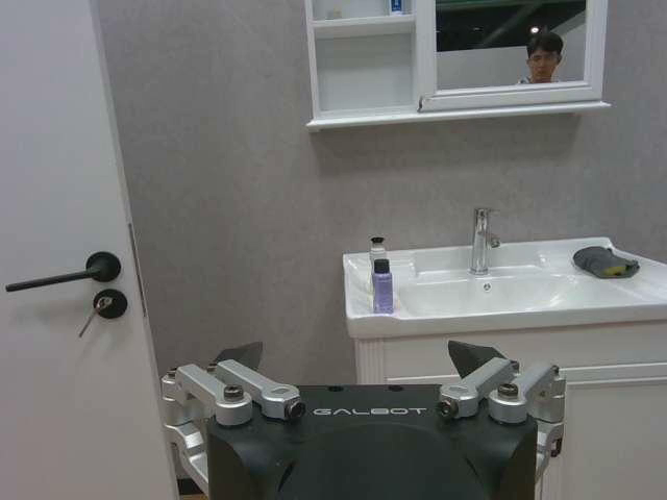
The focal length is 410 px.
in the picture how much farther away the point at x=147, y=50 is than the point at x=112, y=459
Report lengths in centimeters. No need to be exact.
Roughly 38 cm
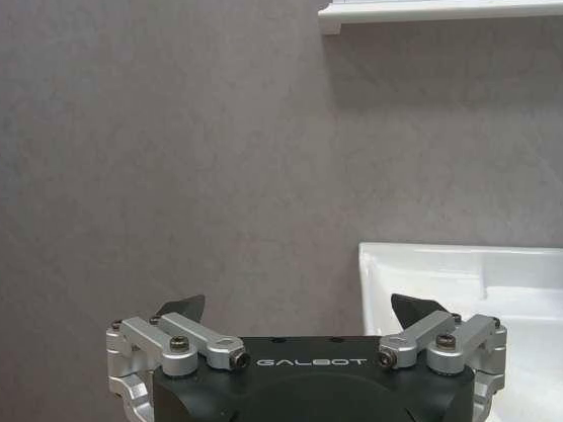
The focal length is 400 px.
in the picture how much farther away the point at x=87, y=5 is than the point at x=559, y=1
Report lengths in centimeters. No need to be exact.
Roughly 19 cm
